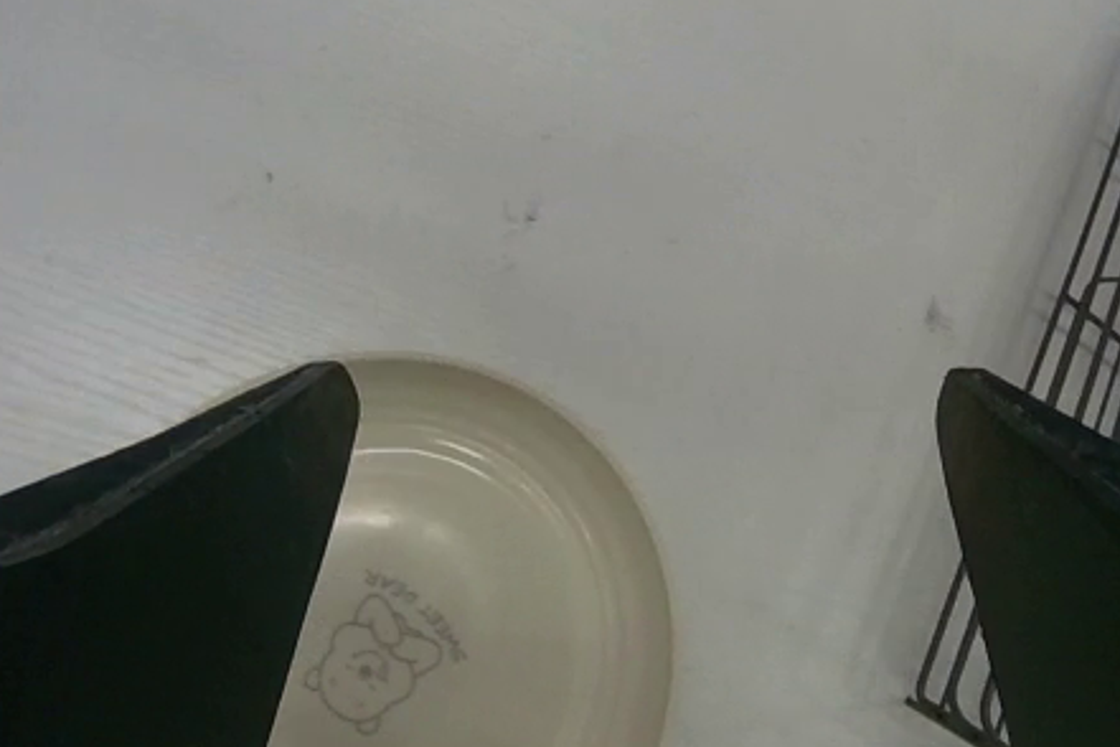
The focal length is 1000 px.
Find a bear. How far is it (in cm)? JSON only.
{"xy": [374, 661], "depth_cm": 32.8}
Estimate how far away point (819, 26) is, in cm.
46.4
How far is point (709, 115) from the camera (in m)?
0.429
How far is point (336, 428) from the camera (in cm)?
14.3
